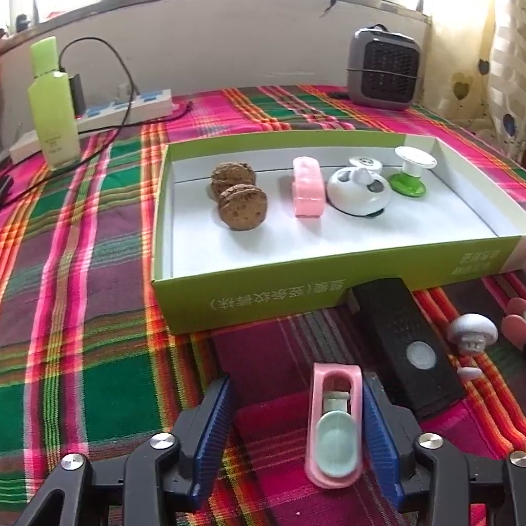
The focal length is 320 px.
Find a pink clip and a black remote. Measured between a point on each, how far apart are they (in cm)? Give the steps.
Pink clip: at (308, 181), depth ≈ 19.0 cm
Black remote: at (422, 380), depth ≈ 11.1 cm
Gap across the image ≈ 11.3 cm
Depth gap = 19.0 − 11.1 = 7.9 cm
Total distance = √(gap across the image² + depth gap²) = √(11.3² + 7.9²) = 13.8 cm
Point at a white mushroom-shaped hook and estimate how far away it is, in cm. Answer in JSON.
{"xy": [473, 331], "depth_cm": 12.9}
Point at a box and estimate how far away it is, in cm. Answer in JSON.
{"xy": [217, 276], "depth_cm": 11.8}
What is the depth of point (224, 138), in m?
0.209
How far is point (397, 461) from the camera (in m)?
0.071
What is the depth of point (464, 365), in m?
0.140
